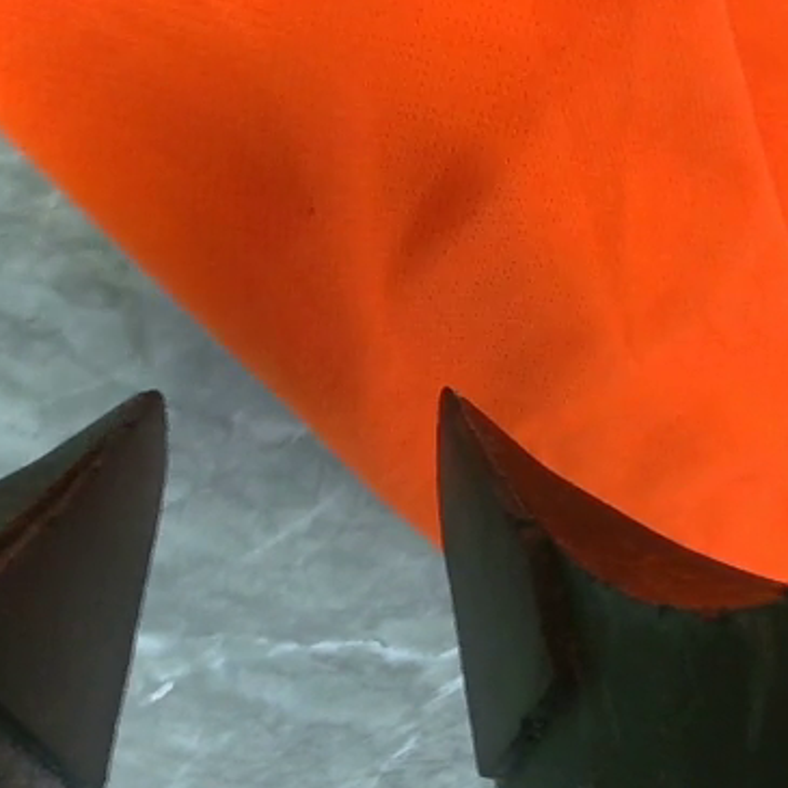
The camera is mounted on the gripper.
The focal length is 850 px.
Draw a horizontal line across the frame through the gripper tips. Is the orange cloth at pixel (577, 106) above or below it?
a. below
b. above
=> b.
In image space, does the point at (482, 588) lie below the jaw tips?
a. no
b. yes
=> b.
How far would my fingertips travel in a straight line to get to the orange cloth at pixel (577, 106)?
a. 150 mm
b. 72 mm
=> b.
